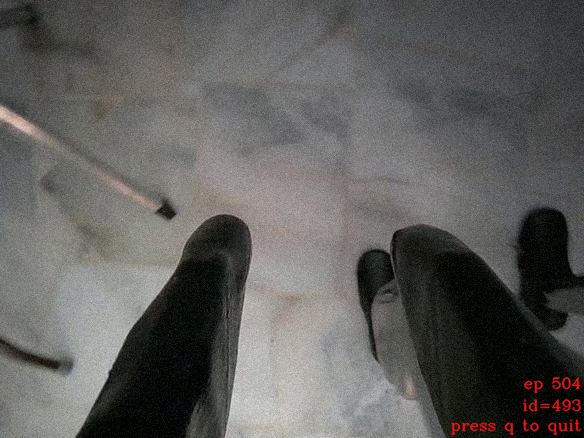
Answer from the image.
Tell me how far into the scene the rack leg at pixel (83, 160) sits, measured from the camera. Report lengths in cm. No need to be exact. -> 55 cm
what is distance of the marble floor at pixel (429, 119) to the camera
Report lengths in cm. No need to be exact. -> 61 cm
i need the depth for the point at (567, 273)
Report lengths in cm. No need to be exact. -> 57 cm
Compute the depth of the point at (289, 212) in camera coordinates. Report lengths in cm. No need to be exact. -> 64 cm
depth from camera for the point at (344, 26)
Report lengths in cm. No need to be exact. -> 62 cm
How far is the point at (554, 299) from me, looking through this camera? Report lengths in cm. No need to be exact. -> 56 cm
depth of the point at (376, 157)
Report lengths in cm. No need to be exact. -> 62 cm
